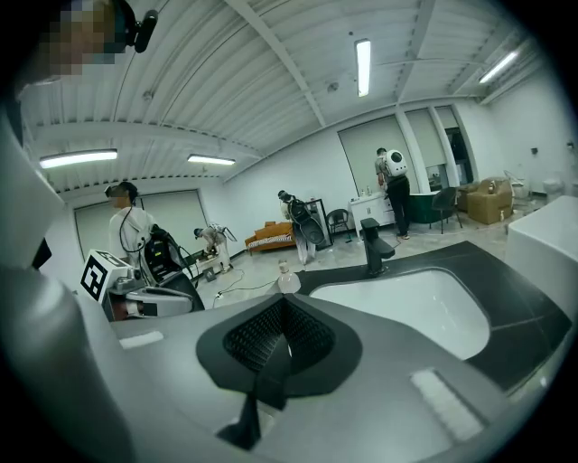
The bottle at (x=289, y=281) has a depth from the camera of 45.4cm.
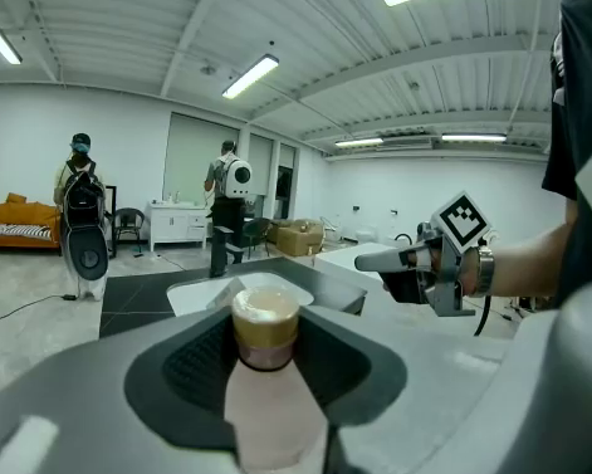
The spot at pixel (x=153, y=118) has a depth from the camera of 233.2cm.
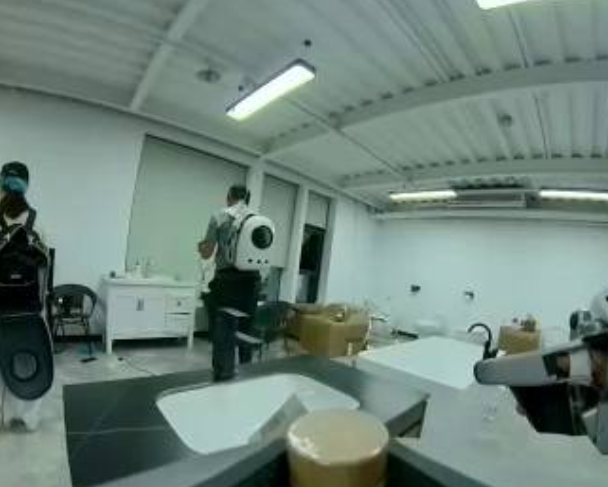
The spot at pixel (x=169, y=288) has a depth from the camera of 301.9cm.
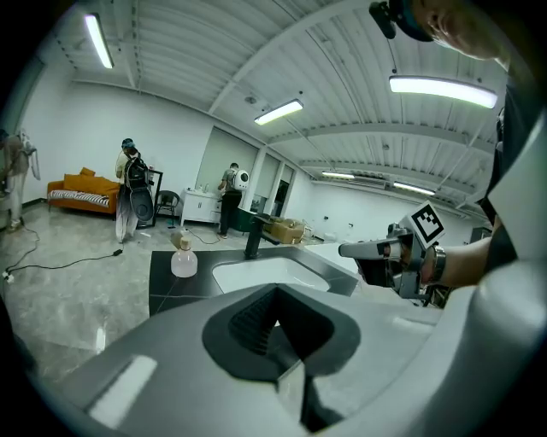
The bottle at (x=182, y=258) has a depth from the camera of 29.8cm.
